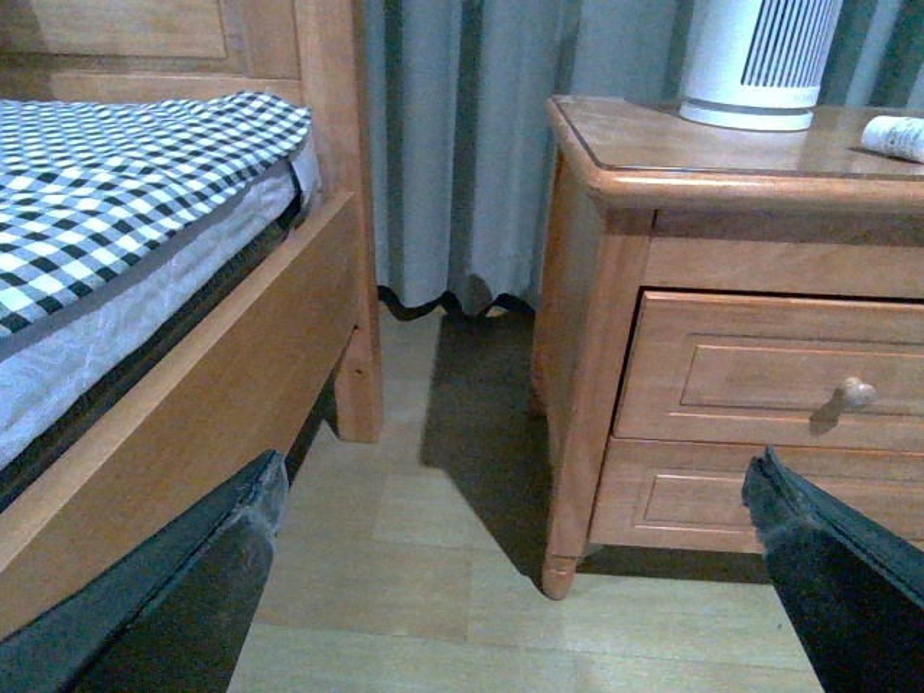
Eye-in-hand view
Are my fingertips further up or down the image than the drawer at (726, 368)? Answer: Down
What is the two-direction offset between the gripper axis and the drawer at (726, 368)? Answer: Right 0.203 metres, then down 0.169 metres
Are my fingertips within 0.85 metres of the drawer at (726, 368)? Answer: Yes
